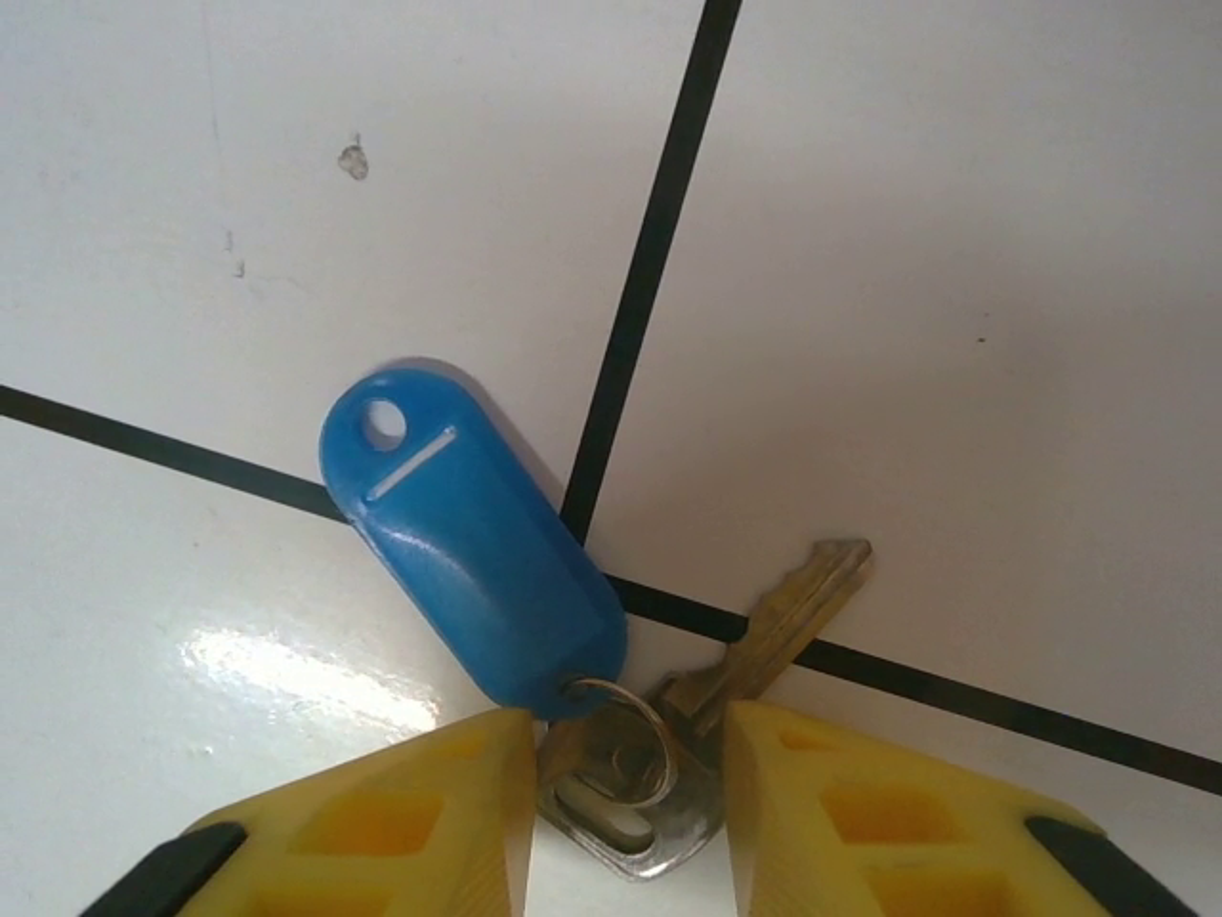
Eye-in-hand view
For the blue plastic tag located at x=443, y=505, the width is 2 cm.
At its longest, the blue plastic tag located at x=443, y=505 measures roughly 5 cm.
